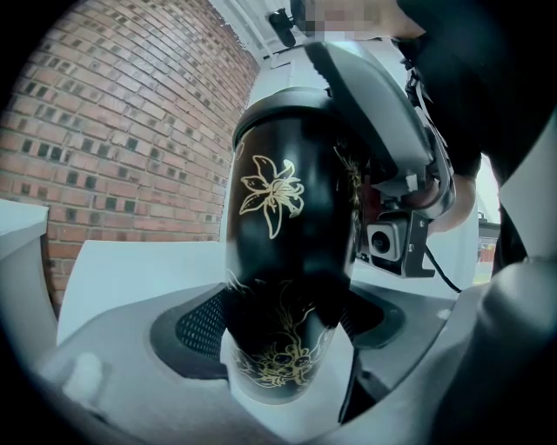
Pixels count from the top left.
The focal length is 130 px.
<question>Compute the depth of pixel 207,279 in camera coordinates. Report lengths in centimetres. No need to be exact. Spell it out.</question>
<answer>Twenty-five centimetres.</answer>
<question>Can you tell how far pixel 253,116 is from the camera (centimetres)? No need to be exact. Spell it out.</question>
<answer>Eight centimetres.</answer>
<question>whats closer to the camera pixel 369,211 or pixel 282,170</question>
<answer>Pixel 282,170.</answer>
<question>Say whether pixel 292,196 is located less than 10 centimetres from the camera that shot this. Write 1 for yes and 0 for no.</question>
<answer>1</answer>
<question>What depth does the camera see pixel 322,202 at (centimetres)? No need to be exact. Spell it out.</question>
<answer>Seven centimetres.</answer>
